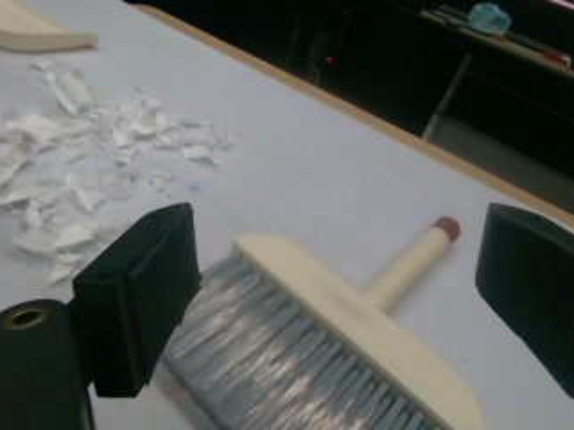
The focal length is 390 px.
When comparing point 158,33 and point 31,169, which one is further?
point 158,33

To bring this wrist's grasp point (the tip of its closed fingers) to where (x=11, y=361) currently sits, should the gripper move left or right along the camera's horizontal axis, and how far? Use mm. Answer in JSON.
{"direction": "left", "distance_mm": 52}

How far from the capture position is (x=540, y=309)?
76 mm

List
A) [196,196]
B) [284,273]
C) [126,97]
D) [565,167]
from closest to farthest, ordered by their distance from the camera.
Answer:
[284,273], [196,196], [126,97], [565,167]

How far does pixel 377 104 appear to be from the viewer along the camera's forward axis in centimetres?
183.7

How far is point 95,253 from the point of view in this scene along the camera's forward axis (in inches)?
8.82

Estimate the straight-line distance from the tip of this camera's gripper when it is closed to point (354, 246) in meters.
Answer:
0.18

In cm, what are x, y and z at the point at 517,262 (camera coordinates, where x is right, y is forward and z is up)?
(5.0, 8.2, -1.0)

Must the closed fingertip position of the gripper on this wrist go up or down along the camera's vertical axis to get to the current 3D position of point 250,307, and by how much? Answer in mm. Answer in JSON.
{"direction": "down", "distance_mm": 41}

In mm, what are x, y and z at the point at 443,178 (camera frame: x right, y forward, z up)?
(175, 424, 41)

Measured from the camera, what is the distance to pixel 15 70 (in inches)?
14.48

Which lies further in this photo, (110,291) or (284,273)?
(284,273)

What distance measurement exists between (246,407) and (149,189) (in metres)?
0.17

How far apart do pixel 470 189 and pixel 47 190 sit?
0.39 metres

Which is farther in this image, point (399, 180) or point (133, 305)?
point (399, 180)

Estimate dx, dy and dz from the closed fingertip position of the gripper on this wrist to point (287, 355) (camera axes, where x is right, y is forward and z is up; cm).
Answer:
(-1.4, 7.3, -6.0)

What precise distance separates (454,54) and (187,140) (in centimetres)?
150.4

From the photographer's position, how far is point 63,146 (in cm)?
29.6

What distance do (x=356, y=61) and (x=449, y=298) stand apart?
177.2 centimetres

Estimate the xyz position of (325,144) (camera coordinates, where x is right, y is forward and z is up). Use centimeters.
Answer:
(4.2, 41.4, 7.5)

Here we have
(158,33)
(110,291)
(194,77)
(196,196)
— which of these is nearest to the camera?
(110,291)

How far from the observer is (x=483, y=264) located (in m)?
0.09

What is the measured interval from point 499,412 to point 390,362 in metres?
0.08

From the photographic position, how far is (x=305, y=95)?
0.51 metres

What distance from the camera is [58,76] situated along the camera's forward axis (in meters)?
0.38

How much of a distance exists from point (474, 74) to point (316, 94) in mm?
1215

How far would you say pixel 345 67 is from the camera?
189.3cm
